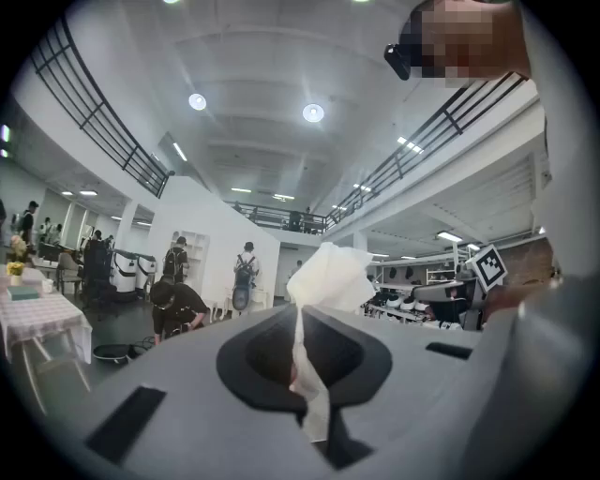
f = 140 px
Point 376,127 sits 4.100 m from the camera.
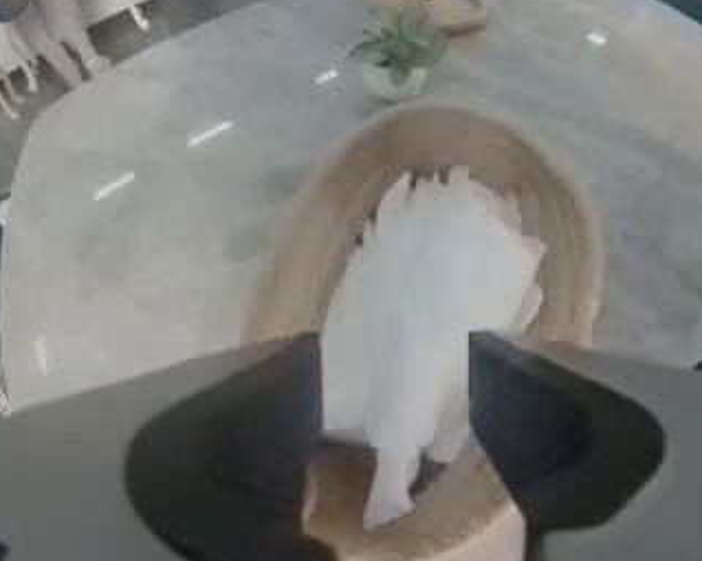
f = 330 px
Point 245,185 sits 0.298 m from the camera.
